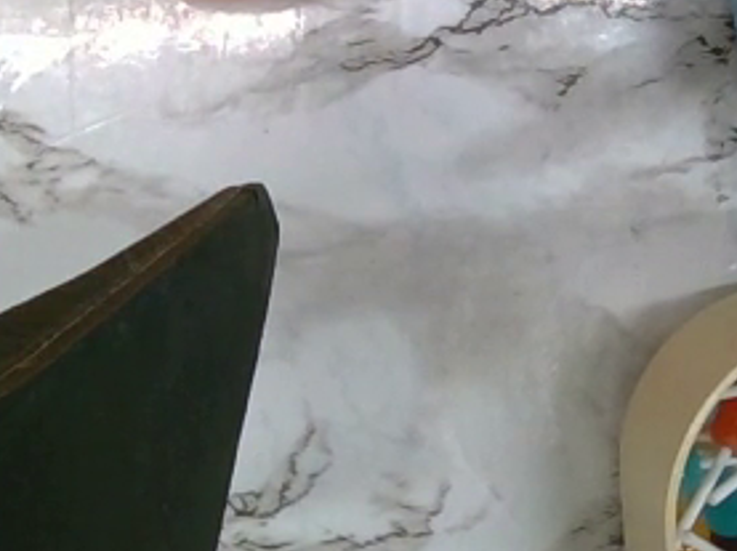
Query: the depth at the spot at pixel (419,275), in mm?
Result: about 227mm
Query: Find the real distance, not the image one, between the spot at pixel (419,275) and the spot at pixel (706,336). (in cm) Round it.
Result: about 6cm
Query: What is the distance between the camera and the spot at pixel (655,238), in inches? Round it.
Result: about 9in
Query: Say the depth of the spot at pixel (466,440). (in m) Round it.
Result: about 0.23m
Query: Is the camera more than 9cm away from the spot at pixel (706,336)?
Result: yep
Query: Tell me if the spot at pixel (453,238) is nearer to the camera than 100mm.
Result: nope
